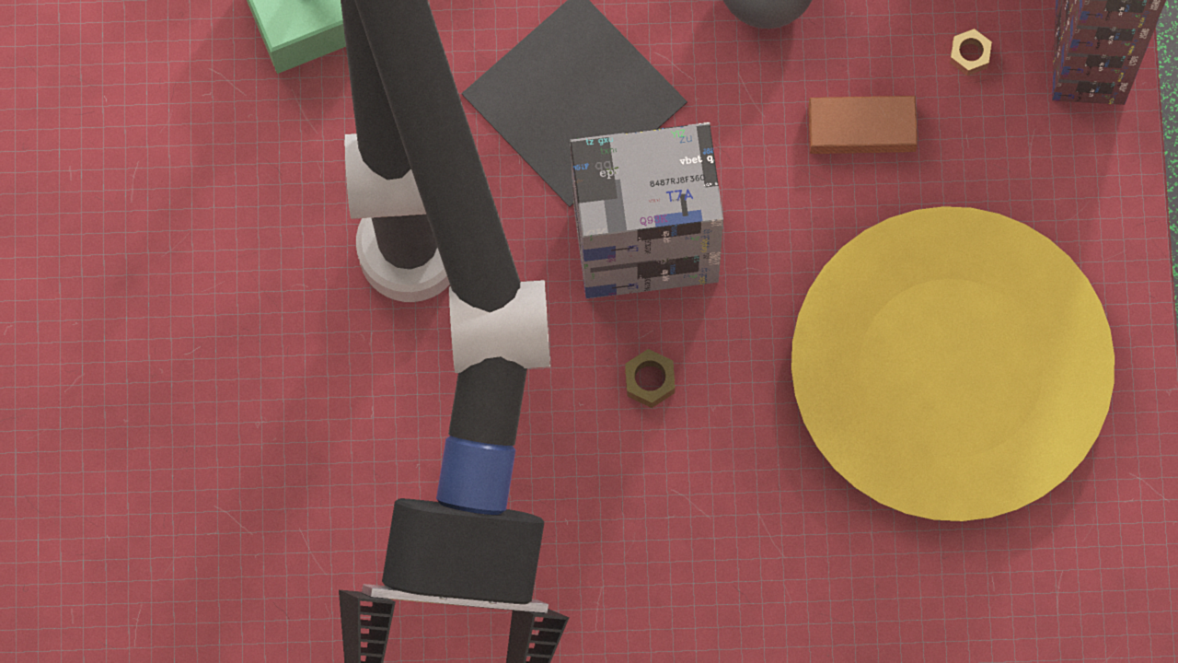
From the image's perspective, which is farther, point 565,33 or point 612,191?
point 565,33

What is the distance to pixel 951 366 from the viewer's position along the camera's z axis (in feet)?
9.00

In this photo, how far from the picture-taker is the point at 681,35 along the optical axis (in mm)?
2806

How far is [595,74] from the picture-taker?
2.80 metres

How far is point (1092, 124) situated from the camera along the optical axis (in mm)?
2787

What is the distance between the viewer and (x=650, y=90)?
2794 millimetres

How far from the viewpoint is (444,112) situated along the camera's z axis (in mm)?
2439

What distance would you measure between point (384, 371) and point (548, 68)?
0.24 m

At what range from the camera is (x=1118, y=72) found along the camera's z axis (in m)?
2.72

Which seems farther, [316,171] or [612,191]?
[316,171]

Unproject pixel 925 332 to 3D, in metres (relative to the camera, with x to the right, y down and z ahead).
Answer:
(0.226, 0.001, 2.750)

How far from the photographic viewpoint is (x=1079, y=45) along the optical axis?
8.760 ft

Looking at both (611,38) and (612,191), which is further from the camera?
(611,38)

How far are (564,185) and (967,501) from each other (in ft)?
1.14

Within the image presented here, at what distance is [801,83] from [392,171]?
1.213 ft

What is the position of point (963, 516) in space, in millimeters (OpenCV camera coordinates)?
(247, 122, 2704)

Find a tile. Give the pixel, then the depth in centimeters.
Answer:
(571,91), 279.4 centimeters

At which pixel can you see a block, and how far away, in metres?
(862, 124), 2.769 metres

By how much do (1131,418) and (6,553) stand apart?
2.478 feet
